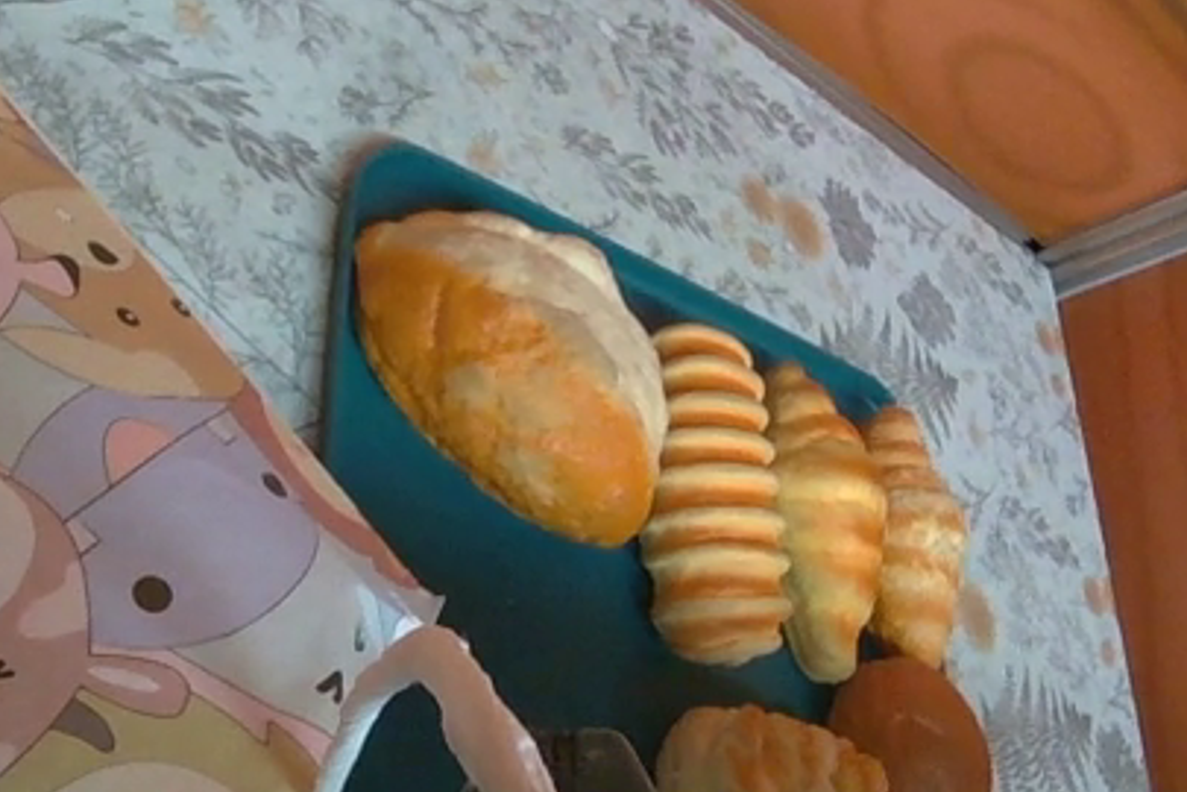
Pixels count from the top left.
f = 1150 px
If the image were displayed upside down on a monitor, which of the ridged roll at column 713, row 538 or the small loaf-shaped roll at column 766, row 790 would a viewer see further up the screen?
The small loaf-shaped roll.
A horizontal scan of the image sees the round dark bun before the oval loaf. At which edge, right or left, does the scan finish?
Left.
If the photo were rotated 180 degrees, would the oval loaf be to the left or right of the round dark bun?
Right.
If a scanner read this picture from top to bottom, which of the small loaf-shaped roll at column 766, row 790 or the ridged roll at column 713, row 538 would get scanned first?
The ridged roll.
